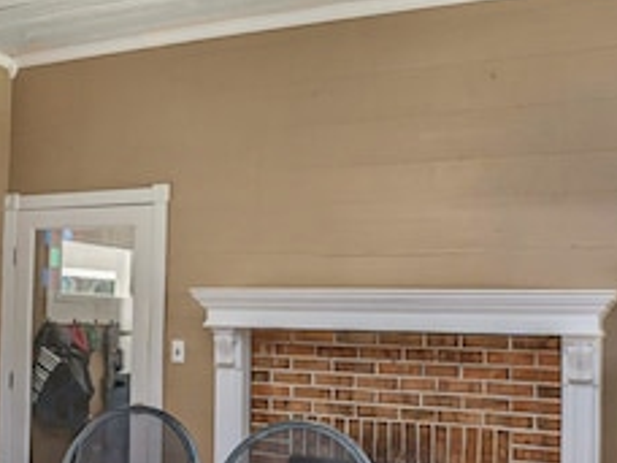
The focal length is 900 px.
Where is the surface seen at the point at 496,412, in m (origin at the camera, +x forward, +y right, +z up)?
(3.91, 0.79, -0.79)

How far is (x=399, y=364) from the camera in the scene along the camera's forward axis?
4.10 meters

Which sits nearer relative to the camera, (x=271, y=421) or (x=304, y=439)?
(x=304, y=439)

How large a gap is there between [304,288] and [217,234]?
1.92 ft

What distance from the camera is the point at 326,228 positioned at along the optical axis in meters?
4.32

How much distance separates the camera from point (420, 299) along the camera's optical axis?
3835 millimetres

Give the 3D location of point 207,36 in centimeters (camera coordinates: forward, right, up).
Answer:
(464, -53, 97)

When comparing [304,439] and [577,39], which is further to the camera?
[577,39]

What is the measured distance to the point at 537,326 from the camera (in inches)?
145

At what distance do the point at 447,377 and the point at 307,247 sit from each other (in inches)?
35.5

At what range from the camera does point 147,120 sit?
4727 millimetres

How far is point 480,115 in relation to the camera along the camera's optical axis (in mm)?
4127

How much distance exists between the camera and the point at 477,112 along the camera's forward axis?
4131 millimetres

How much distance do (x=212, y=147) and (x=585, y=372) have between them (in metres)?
2.07

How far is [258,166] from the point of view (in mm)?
4483

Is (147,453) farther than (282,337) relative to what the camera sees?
No

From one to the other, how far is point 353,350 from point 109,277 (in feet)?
4.62

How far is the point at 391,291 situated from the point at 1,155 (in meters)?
2.44

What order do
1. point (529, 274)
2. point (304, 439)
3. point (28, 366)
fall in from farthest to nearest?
point (28, 366), point (529, 274), point (304, 439)

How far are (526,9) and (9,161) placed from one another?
2.82 m

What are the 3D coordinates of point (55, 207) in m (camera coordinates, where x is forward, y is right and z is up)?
(4.85, -1.40, 0.13)

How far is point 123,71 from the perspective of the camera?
481 cm

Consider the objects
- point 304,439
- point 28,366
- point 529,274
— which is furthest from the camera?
point 28,366
